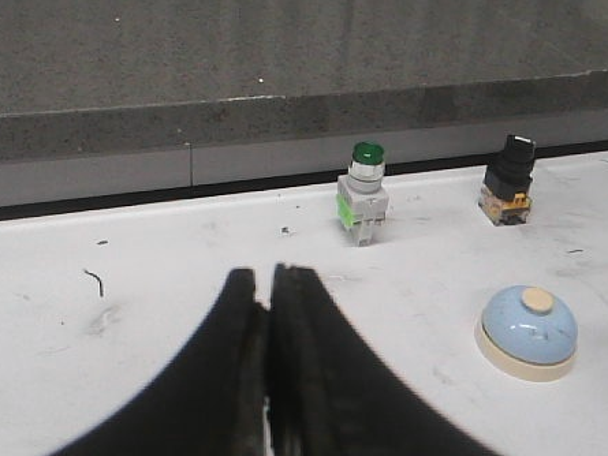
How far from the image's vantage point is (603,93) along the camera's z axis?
2.110 feet

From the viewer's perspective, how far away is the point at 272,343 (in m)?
0.110

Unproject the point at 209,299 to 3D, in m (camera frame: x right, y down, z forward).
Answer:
(-0.067, 0.051, 0.483)

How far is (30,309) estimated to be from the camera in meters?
0.460

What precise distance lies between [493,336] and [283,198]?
0.218 metres

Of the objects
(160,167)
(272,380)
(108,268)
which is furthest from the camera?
(160,167)

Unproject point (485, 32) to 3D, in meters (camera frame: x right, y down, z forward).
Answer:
(0.187, -0.202, 0.686)

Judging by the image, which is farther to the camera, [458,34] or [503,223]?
[458,34]

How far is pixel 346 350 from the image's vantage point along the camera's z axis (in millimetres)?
92

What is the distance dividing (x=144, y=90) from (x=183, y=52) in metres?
0.084

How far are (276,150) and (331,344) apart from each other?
493mm

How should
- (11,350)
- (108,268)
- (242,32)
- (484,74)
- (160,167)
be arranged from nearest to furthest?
(11,350) < (108,268) < (160,167) < (484,74) < (242,32)

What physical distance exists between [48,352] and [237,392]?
0.389 meters

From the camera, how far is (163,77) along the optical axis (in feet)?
1.800

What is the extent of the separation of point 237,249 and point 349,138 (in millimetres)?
148

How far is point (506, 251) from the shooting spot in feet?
1.811

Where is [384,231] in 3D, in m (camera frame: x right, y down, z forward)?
(0.067, 0.002, 0.561)

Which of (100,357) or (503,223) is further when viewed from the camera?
(503,223)

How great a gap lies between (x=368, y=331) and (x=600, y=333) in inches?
6.39

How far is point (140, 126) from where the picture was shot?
20.35 inches

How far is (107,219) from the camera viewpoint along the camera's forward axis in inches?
21.48

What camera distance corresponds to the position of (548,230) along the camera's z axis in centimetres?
58.0

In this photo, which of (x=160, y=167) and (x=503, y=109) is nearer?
(x=160, y=167)
